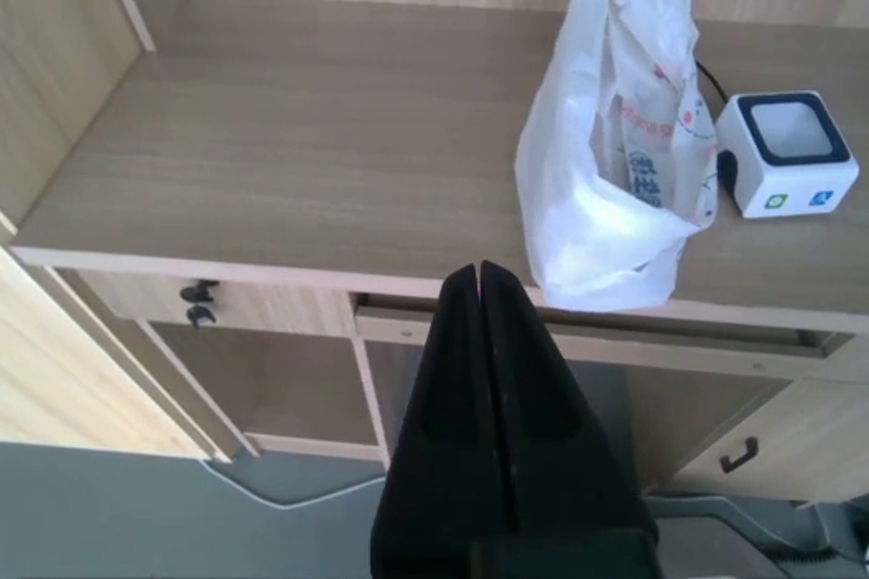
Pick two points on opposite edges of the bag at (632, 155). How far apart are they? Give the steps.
True size ≈ 18.9 cm
Edge pixels: (517, 155), (715, 155)
Size in pixels = 715 - 517 = 198 px
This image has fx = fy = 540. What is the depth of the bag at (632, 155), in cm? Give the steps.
Depth = focal length · true size / size in pixels = 540 · 18.9 / 198 = 51.5 cm
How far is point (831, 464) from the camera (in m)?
0.814
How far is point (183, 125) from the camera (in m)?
0.596
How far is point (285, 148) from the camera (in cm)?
57.4
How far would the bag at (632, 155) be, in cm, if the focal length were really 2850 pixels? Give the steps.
Depth = focal length · true size / size in pixels = 2850 · 18.9 / 198 = 272.0 cm
